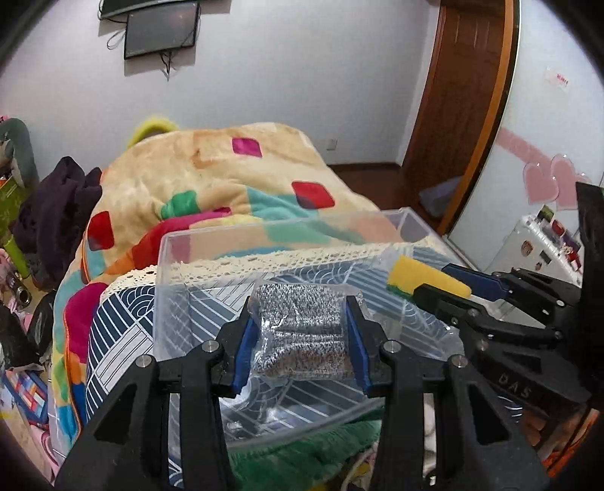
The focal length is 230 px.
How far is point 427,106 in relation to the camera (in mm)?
1573

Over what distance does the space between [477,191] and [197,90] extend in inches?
64.18

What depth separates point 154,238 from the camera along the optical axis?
34.3 centimetres

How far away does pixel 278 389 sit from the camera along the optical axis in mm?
154

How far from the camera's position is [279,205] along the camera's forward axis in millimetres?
445

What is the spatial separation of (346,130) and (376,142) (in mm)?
382

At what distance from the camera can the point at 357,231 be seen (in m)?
0.25

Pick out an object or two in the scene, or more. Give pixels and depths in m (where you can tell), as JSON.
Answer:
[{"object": "clear plastic bin", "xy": [196, 242]}, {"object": "green cloth", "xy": [321, 446]}, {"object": "colourful patchwork blanket", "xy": [227, 178], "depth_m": 0.491}, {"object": "sponge", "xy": [427, 278], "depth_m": 0.144}, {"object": "wooden door", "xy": [461, 94], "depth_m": 1.233}, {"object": "clear plastic bag", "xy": [302, 332]}]

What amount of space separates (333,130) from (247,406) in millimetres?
1783

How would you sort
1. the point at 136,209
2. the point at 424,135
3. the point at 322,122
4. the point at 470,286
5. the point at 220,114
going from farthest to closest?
the point at 424,135 → the point at 322,122 → the point at 220,114 → the point at 136,209 → the point at 470,286

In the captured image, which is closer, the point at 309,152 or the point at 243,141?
the point at 243,141

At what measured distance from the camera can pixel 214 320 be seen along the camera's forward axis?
0.19m

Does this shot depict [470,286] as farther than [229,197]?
No

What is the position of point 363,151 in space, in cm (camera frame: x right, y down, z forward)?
(53.4, -82.0, 187.6)

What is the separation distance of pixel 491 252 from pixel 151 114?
6.576ft

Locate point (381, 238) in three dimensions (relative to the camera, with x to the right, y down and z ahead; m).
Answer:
(0.094, -0.008, 0.267)

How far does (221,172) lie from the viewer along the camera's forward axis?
50.0 cm

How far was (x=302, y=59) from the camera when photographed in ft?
3.63
